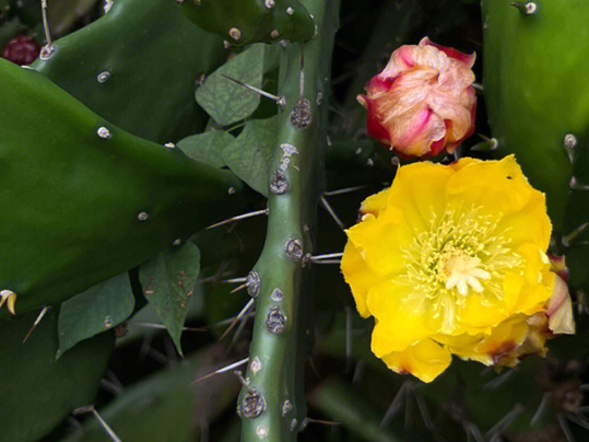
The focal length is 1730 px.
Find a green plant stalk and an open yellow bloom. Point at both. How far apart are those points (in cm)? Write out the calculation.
Green plant stalk: pixel (285, 281), depth ≈ 51.7 cm
Open yellow bloom: pixel (450, 264), depth ≈ 51.4 cm
Offset across the image ≈ 4.9 cm
Depth offset = 51.7 - 51.4 = 0.3 cm
Straight-line distance = √(offset across the image² + depth offset²) = √(4.9² + 0.3²) = 4.9 cm
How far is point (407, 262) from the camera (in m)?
0.523
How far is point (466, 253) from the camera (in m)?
0.516
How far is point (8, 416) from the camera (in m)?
0.572
